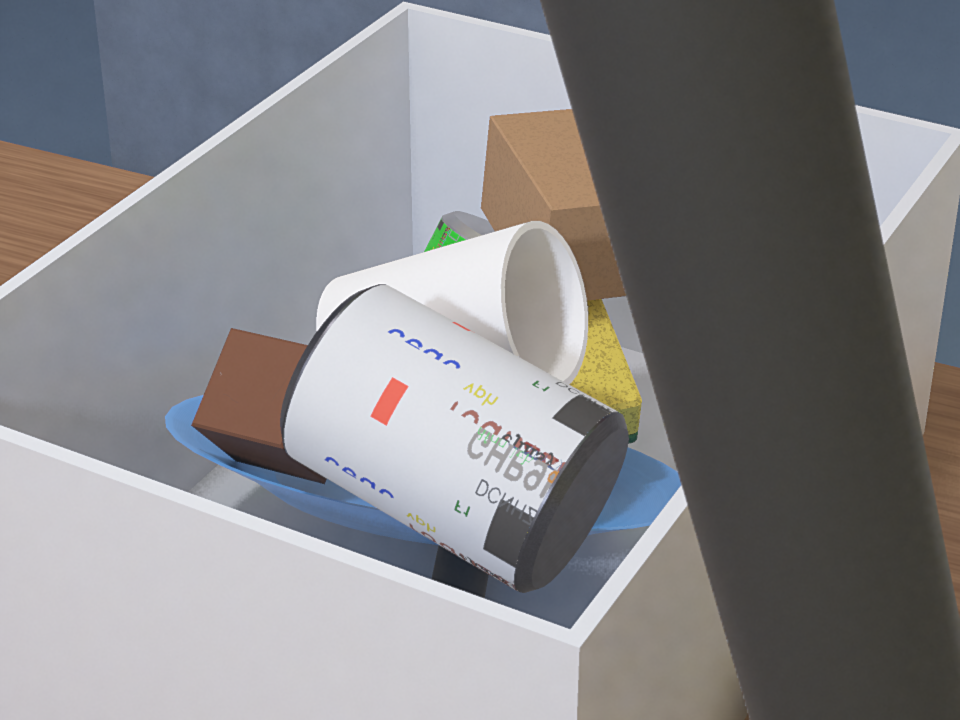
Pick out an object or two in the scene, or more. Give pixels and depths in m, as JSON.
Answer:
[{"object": "can", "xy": [453, 436], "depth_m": 0.712}]

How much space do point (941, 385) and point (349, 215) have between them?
0.320 metres

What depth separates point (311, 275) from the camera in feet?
3.381

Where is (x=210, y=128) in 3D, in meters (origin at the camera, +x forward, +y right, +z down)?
(2.470, -0.326, -0.280)

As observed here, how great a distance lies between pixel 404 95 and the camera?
1067mm

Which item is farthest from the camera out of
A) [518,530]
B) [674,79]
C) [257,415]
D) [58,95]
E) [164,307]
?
[58,95]

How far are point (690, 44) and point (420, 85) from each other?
70.2cm

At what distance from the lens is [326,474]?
0.748m

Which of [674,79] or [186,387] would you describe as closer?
[674,79]

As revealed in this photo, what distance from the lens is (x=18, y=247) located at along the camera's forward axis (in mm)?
1178

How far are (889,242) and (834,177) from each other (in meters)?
0.469

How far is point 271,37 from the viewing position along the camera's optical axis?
92.92 inches

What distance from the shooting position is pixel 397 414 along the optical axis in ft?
2.356

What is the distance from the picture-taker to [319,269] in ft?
3.399

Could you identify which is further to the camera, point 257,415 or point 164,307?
point 164,307

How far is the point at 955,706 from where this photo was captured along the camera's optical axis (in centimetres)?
48.0

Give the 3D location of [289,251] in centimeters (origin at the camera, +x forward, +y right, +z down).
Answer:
(100.4, -9.4, -5.3)

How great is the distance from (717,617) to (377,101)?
1.250 feet
